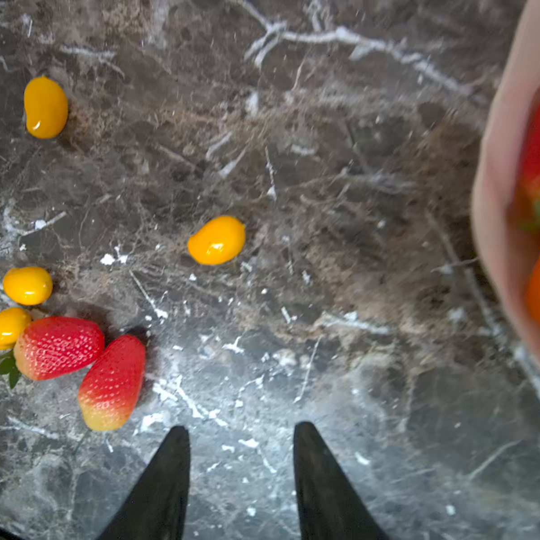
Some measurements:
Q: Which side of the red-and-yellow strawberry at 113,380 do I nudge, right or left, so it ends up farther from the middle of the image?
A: right
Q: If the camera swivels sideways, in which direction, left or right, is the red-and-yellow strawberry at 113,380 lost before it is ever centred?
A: right
